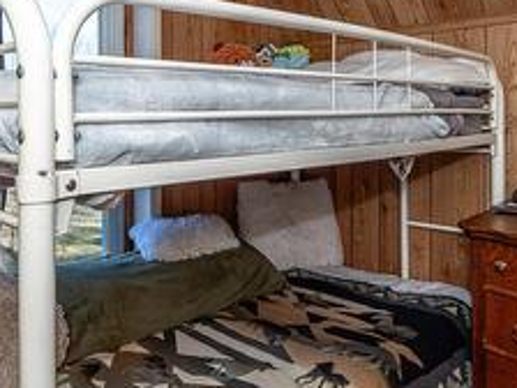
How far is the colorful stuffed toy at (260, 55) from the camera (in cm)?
212.5
